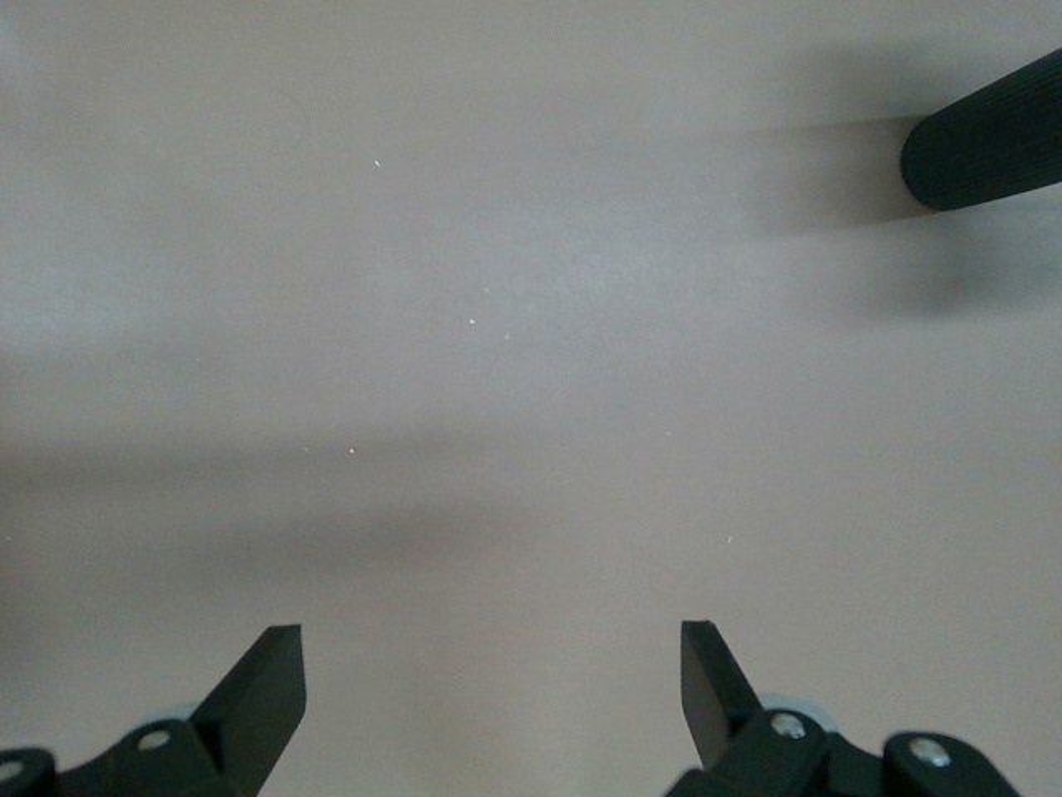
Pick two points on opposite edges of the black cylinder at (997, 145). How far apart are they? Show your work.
Real size ≈ 9.0 cm
Endpoints: (972, 95), (1020, 191)
Size in pixels = √((1020 − 972)² + (191 − 95)²) = 107 px
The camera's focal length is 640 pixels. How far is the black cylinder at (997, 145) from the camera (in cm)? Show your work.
Distance = focal length × real size ÷ size in pixels = 640 × 9.0 ÷ 107 = 53.8 cm
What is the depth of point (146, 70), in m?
0.580
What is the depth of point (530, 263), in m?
0.616
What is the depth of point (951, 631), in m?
0.680
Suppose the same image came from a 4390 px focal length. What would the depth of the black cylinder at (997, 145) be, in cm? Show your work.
Distance = focal length × real size ÷ size in pixels = 4390 × 9.0 ÷ 107 = 369.3 cm
